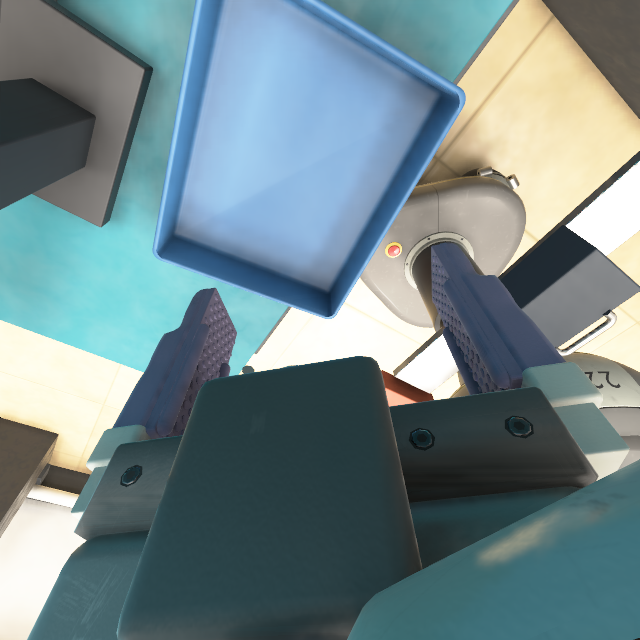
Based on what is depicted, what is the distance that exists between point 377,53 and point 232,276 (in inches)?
9.34

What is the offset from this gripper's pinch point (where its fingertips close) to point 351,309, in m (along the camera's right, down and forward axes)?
(0.128, -0.031, 1.261)

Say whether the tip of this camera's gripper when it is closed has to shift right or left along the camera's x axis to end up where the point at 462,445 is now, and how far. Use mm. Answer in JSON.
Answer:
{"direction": "right", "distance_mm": 24}

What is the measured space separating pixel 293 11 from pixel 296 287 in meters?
0.244

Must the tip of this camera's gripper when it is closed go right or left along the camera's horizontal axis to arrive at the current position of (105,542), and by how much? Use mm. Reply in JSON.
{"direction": "left", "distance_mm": 42}

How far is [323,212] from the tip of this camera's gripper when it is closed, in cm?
23.0

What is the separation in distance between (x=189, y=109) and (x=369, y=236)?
194 mm

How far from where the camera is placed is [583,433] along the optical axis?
70 millimetres

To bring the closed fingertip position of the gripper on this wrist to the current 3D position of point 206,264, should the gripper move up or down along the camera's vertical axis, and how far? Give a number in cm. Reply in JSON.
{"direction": "up", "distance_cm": 4.6}

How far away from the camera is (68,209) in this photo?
1.126ft

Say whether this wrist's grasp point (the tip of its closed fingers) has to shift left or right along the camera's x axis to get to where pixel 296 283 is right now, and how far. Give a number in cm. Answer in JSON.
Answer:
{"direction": "left", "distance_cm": 3.1}

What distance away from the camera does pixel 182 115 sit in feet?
0.871

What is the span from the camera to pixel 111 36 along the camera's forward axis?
277 mm

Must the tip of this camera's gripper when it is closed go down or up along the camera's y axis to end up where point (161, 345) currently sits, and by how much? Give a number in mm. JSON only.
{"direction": "down", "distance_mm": 22}

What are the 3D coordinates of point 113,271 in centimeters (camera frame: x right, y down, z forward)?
(-24.7, -5.8, 41.0)

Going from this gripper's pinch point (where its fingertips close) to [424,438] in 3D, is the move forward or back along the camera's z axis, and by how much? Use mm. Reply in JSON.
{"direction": "back", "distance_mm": 92}

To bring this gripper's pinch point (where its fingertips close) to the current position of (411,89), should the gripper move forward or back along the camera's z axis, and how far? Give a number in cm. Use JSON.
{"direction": "forward", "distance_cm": 14.0}

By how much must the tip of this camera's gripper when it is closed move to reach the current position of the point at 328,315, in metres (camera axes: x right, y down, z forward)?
(0.007, 0.007, 0.231)

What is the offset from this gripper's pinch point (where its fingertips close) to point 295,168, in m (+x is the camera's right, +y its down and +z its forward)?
(-0.027, -0.136, 0.178)

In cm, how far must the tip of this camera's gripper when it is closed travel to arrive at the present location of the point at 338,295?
23.1
